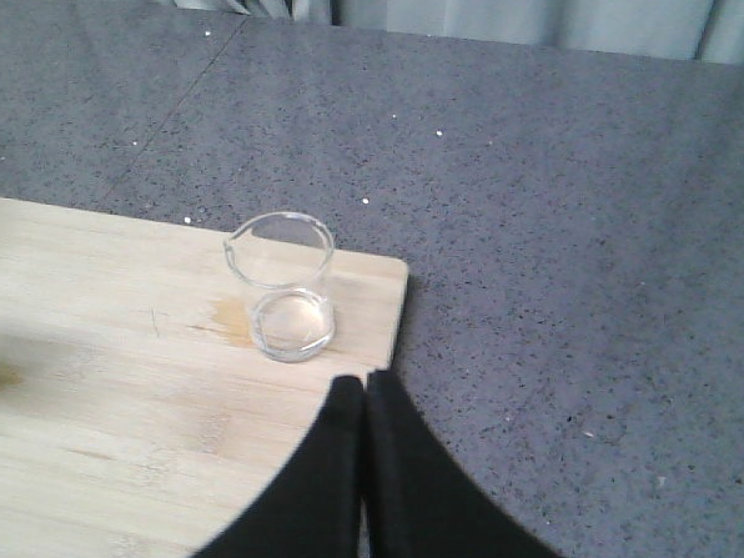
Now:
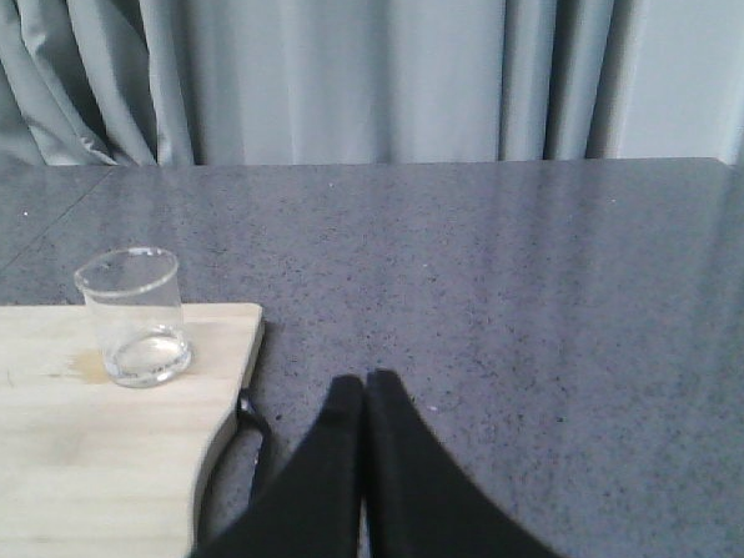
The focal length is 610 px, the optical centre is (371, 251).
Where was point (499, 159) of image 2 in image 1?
[698, 58]
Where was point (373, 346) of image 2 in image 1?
[527, 332]
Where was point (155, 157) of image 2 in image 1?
[290, 10]
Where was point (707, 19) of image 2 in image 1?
out of view
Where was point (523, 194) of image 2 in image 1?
[723, 118]
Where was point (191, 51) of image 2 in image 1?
out of view
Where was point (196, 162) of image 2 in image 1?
[334, 21]
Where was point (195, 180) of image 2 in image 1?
[332, 48]
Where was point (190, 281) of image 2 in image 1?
[328, 201]
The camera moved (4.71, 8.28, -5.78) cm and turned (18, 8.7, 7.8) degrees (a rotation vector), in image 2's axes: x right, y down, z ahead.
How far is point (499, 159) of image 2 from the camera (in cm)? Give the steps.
Match in image 1: (698, 58)
Lens distortion: small
Without the rotation = (698, 58) rotated by (-18, -8.7, -7.8) degrees = (560, 230)
Parallax in y = 230 - 159 = 71 px
Pixels from centre = 230 - 251 = -21 px
Depth = (focal length · move down - pixels from centre · move ahead) / parallax = (610 · 8.28 - (-21) · (-5.78)) / 71 = (5050.8 - 121.38) / 71 = 4929.42 / 71 = 69.4 cm
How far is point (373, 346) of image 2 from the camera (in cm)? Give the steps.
Match in image 1: (527, 332)
Lens distortion: small
Without the rotation = (527, 332) rotated by (-18, -8.7, -7.8) degrees = (464, 519)
Parallax in y = 519 - 346 = 173 px
Pixels from centre = 519 - 251 = 268 px
Depth = (focal length · move down - pixels from centre · move ahead) / parallax = (610 · 8.28 - 268 · (-5.78)) / 173 = (5050.8 - (-1549.04)) / 173 = 6599.84 / 173 = 38.1 cm
